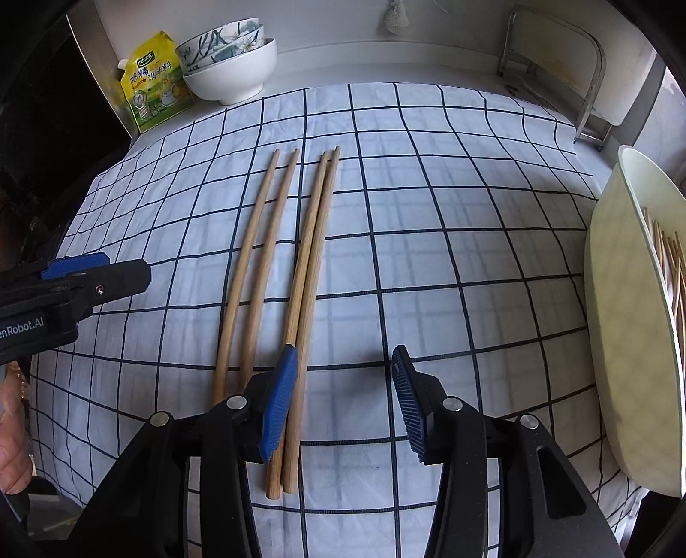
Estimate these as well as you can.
**how far apart the point at (266, 360) and the point at (380, 465)
A: 8 cm
B: 14 cm**
A

**Which object, the point at (387, 453) or the point at (244, 122), has more distance to the camera?
A: the point at (244, 122)
B: the point at (387, 453)**
A

**Please report the distance between the lens and the point at (143, 283).
A: 11 cm
B: 6 cm
C: 2 cm
D: 4 cm**
A

**Does the point at (464, 356) lie beyond 19 cm of the camera?
A: No
B: Yes**
A

